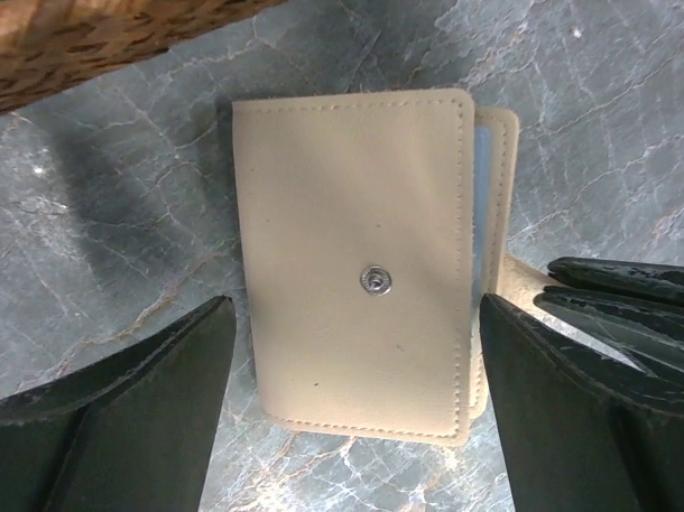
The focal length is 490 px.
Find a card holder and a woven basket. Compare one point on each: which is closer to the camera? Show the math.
Card holder: at (376, 170), depth ≈ 12.7 cm
Woven basket: at (31, 44), depth ≈ 6.7 cm
Depths: 6.7 < 12.7
Closer: woven basket
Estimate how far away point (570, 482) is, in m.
0.081
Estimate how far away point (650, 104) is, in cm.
20.7
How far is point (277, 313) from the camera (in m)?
0.146
